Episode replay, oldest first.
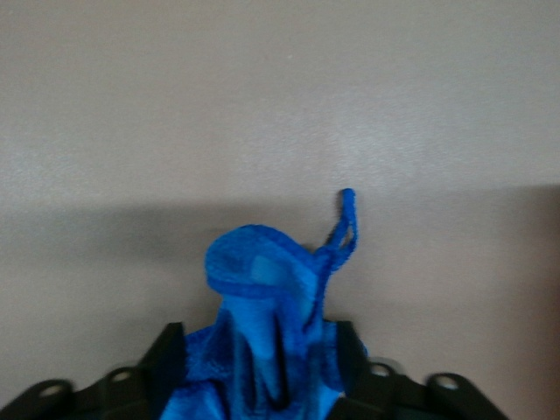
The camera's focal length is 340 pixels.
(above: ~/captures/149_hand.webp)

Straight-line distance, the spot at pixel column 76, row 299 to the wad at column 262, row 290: 4.3 inches.
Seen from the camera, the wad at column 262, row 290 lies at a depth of 4.8 inches.
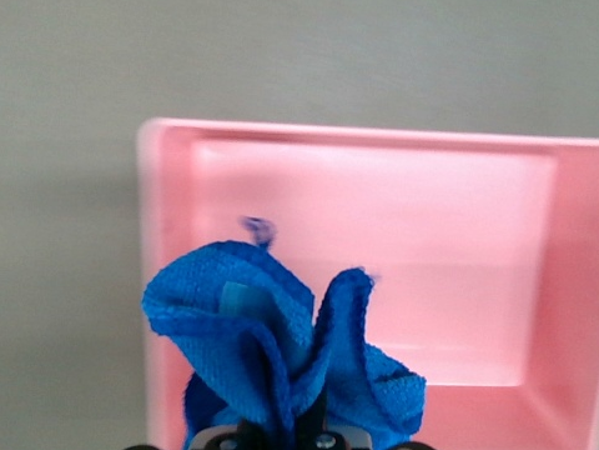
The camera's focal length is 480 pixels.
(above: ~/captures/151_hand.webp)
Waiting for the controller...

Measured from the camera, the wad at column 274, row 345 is 4.9 inches away.
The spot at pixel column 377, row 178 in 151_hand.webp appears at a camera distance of 15.6 inches.
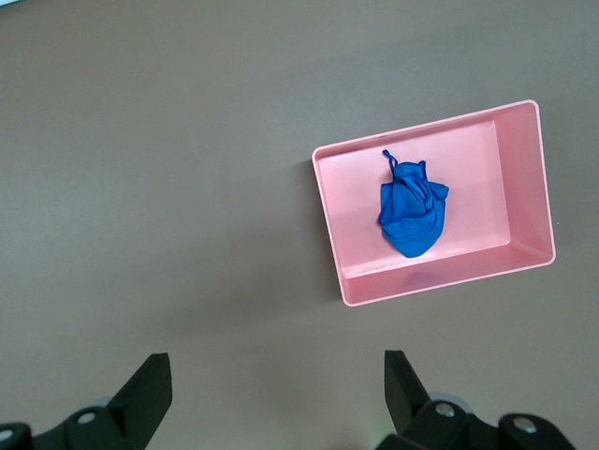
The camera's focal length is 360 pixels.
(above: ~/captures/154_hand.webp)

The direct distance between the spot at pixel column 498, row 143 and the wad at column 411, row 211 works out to 7.3 inches.
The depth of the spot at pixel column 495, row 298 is 25.4 inches.
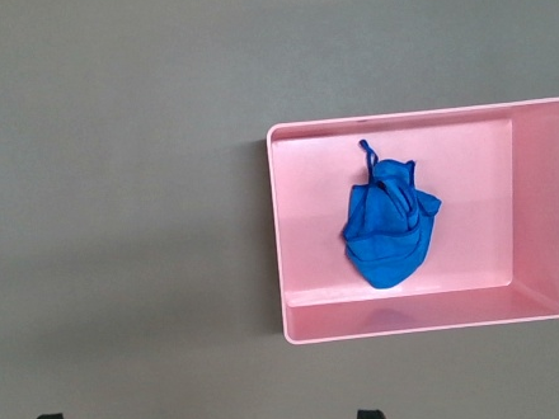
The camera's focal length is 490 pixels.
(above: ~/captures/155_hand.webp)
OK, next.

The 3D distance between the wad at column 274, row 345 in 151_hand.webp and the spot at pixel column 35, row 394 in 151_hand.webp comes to 16.0 inches.
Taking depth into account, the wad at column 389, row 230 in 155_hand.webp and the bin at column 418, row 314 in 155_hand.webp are 4.2 inches apart.
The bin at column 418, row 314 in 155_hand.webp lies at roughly 23.6 inches from the camera.
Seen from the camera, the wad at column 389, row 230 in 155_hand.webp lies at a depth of 24.1 inches.
